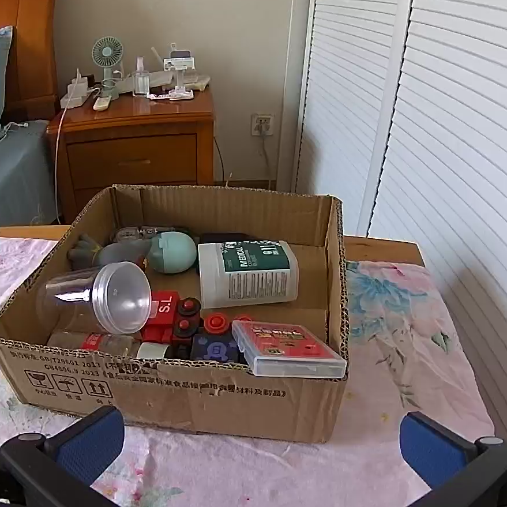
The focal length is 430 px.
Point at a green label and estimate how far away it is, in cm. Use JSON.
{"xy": [244, 254], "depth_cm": 36.6}
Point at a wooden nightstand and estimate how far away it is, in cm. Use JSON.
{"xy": [141, 139], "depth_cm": 108.5}
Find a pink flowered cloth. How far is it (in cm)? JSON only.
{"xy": [408, 361], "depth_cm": 36.1}
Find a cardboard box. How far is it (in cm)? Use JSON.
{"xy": [209, 397], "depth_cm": 26.8}
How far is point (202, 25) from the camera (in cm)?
120.6
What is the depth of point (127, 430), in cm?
30.2
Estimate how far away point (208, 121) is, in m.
1.083
